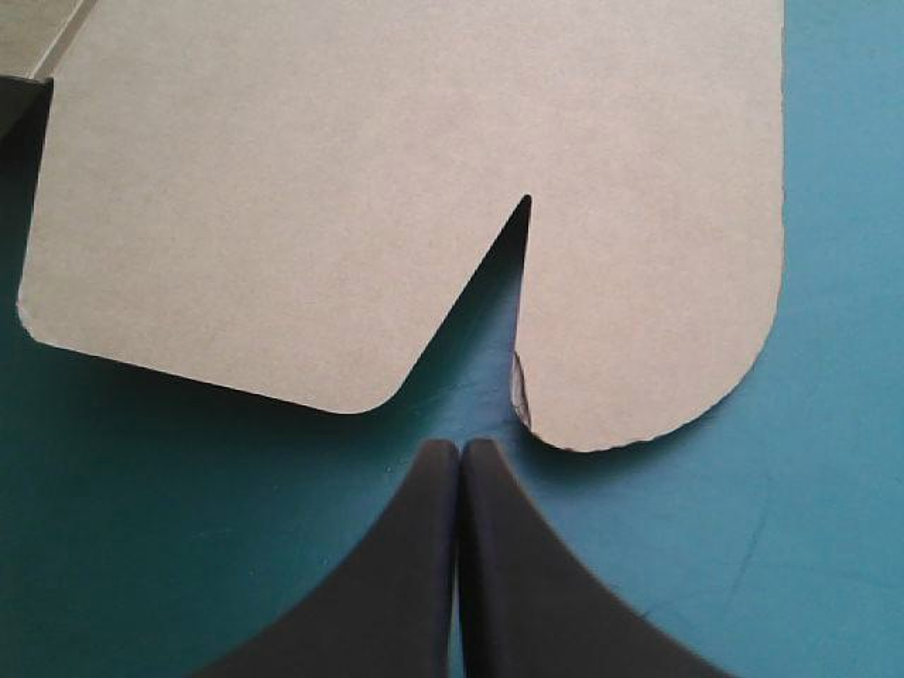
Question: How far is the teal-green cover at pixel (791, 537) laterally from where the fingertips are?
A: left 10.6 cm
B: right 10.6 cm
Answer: B

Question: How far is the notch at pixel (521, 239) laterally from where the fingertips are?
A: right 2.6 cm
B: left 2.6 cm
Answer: A

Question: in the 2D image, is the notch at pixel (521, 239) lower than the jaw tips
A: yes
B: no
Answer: B

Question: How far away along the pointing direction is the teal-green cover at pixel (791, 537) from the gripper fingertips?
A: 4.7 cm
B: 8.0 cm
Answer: B

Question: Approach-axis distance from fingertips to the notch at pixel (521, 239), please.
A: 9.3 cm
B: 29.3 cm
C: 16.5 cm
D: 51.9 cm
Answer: C

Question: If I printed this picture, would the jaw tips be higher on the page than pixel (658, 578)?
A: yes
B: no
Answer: A

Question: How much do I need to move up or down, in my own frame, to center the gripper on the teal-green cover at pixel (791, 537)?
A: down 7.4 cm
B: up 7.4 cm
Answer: A

